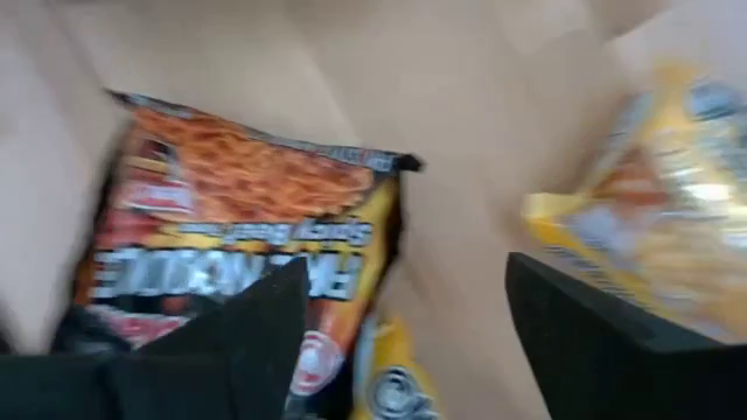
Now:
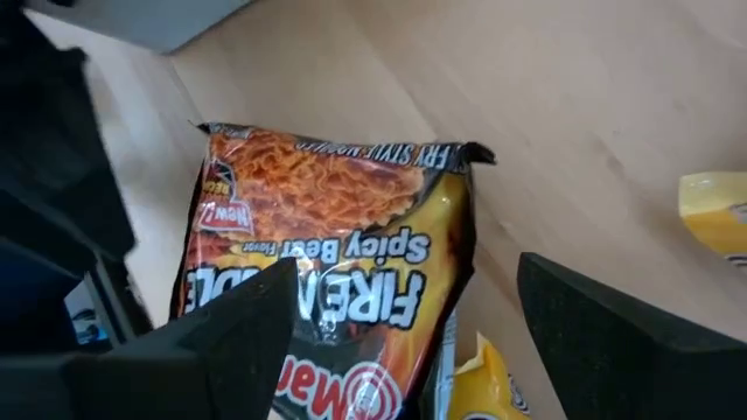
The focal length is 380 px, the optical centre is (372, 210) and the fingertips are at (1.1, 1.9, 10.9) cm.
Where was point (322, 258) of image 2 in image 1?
[271, 240]
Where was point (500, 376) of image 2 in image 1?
[408, 337]
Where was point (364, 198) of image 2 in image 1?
[320, 190]
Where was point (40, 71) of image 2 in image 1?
out of view
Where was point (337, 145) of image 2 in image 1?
[290, 140]
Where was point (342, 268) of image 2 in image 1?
[288, 249]
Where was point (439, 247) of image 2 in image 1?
[378, 234]
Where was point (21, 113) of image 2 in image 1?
out of view
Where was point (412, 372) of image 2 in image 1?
[349, 336]
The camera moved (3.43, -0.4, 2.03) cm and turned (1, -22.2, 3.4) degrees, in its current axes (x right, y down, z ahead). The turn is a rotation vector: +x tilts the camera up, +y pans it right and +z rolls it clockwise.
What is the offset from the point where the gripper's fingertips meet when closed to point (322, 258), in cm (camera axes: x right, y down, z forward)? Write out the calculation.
Match in image 1: (271, 240)
Lens distortion: small
Without the rotation = (271, 240) rotated by (-1, 22.2, -3.4) degrees = (423, 247)
Disparity in x = 423 - 322 = 101 px
Pixels from centre = 423 - 372 = 51 px
Depth = (focal length · move right - pixels from centre · move ahead) / disparity = (380 · 3.43 - 51 · 2.03) / 101 = (1303.4 - 103.53) / 101 = 1199.87 / 101 = 11.9 cm
Right of the camera = (x - centre x) · depth / focal length = (322 - 372) · 11.9 / 380 = -1.6 cm
Down from the camera = (y - centre y) · depth / focal length = (258 - 210) · 11.9 / 380 = 1.5 cm
From the fingertips = (right, down, depth) - fingertips = (-1.6, 1.5, 11.9) - (1.1, 1.9, 10.9) = (-2.7, -0.4, 1.0) cm
Between the fingers? maybe
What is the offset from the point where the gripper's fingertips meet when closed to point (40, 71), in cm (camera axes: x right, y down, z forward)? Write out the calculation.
Match in image 1: out of view, so can't triangulate
Depth by eye ≈ 13.0 cm
Right of the camera = (x - centre x) · depth / focal length = (40 - 372) · 13.0 / 380 = -11.4 cm
Down from the camera = (y - centre y) · depth / focal length = (71 - 210) · 13.0 / 380 = -4.8 cm
From the fingertips = (right, down, depth) - fingertips = (-11.4, -4.8, 13.0) - (1.1, 1.9, 10.9) = (-12.5, -6.7, 2.1) cm
Between the fingers? no
